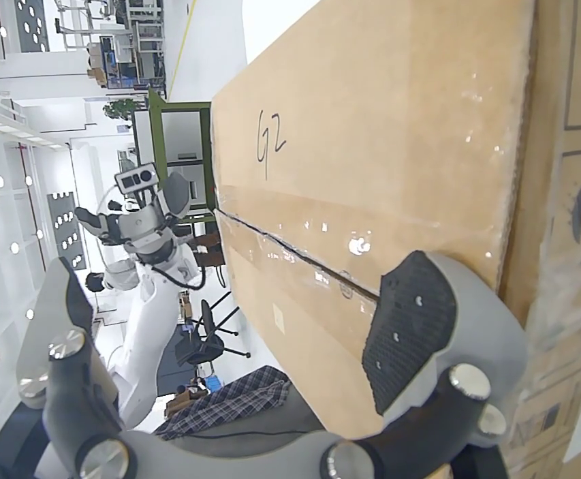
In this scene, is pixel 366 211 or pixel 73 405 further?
pixel 366 211

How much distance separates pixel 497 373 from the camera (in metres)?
0.076

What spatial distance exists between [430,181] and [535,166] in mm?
30

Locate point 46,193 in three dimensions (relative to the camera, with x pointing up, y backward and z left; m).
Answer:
(0.991, -6.262, 5.299)

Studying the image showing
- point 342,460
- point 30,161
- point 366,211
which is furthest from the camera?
point 30,161

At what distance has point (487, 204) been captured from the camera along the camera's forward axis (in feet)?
0.300

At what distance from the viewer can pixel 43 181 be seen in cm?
621.9

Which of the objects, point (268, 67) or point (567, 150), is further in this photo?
point (268, 67)

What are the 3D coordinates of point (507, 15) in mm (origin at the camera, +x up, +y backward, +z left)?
(53, -79, -51)

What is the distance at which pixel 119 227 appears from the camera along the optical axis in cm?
41.0

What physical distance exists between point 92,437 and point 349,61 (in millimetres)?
151

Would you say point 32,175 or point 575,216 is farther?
point 32,175

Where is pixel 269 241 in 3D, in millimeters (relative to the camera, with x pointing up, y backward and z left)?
(-2, -254, 19)

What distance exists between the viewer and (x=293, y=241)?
21.2 cm

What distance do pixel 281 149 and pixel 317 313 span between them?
105mm

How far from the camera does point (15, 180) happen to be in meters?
6.245

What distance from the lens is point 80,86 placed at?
18.559ft

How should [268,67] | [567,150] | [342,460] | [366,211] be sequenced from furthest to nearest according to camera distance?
[268,67]
[366,211]
[567,150]
[342,460]

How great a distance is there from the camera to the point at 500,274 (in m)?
0.092

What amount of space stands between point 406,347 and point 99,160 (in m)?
7.464

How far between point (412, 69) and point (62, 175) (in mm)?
8019

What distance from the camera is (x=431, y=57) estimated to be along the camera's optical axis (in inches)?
3.97

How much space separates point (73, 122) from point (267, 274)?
309.09 inches
